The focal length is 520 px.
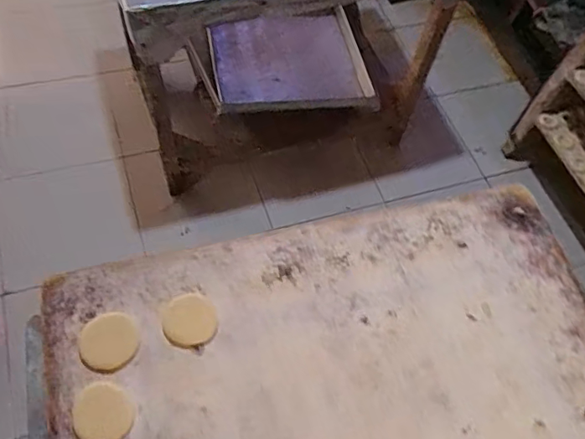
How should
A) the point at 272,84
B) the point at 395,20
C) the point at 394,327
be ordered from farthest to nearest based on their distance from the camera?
the point at 395,20 → the point at 272,84 → the point at 394,327

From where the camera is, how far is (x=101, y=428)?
1.627 feet

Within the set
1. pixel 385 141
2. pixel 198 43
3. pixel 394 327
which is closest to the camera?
pixel 394 327

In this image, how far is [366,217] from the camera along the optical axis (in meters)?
0.646

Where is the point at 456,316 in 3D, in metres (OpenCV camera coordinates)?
(0.182, 0.108, 0.580)

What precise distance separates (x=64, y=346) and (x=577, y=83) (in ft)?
5.175

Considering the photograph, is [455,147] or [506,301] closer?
[506,301]

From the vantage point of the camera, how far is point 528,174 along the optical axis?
1965mm

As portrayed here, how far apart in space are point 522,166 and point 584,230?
1.125 feet

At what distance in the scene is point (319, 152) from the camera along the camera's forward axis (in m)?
1.883

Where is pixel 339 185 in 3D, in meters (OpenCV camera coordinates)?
(0.179, -0.130, 2.002)

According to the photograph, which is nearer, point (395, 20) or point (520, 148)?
point (520, 148)

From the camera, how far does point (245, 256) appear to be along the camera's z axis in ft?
1.969

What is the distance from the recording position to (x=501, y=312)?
58.9 cm

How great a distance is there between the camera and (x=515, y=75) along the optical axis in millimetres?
2171

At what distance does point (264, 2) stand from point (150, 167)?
0.778 meters

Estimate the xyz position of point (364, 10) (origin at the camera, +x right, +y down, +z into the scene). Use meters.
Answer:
(0.315, -0.919, 2.291)

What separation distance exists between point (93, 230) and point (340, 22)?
41.98 inches

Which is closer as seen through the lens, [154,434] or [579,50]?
[154,434]

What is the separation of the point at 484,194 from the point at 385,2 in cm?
184.2

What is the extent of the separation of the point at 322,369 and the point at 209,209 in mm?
1299

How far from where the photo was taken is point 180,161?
67.73 inches

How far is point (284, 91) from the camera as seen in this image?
1756 mm
